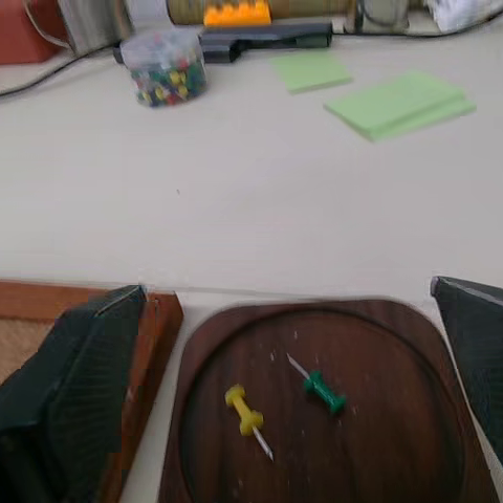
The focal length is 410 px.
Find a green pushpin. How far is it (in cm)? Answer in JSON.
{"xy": [314, 383], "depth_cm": 13.5}
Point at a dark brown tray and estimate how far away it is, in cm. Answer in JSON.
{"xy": [400, 444], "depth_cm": 12.0}
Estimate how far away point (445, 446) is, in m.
0.118
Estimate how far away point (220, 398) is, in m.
0.135
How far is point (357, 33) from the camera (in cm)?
39.6
